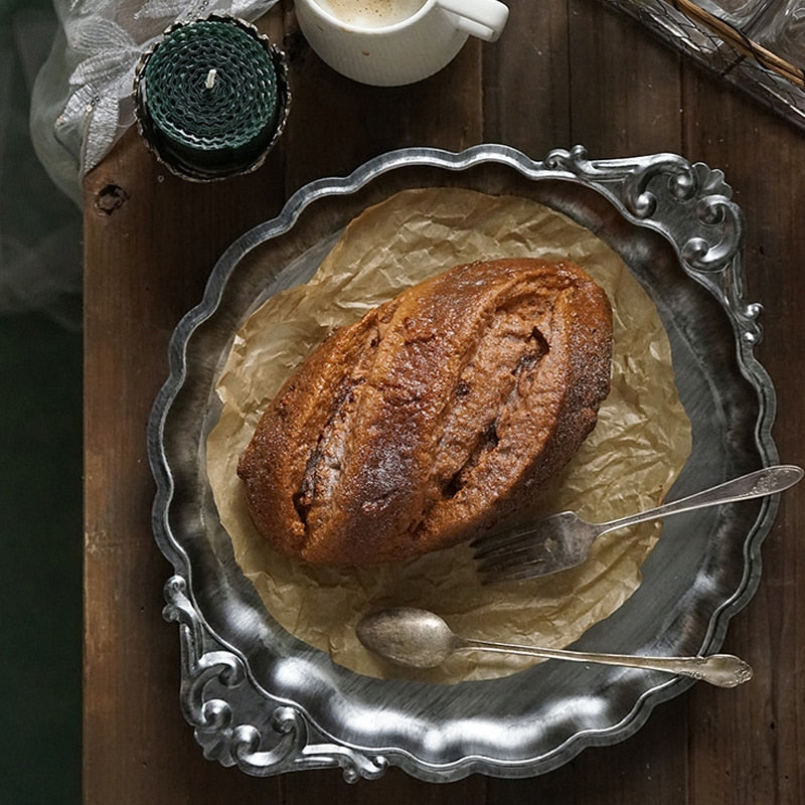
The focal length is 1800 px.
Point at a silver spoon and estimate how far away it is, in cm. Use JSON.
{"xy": [442, 643], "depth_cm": 72.0}
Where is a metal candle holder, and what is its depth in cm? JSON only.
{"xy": [212, 98], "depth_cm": 69.7}
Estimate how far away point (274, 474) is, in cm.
69.9
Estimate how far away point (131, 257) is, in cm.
73.5
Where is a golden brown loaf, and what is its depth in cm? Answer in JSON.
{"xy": [431, 413], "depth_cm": 69.1}
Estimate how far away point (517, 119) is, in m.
0.75
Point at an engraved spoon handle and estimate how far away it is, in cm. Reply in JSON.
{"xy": [680, 666], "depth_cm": 72.2}
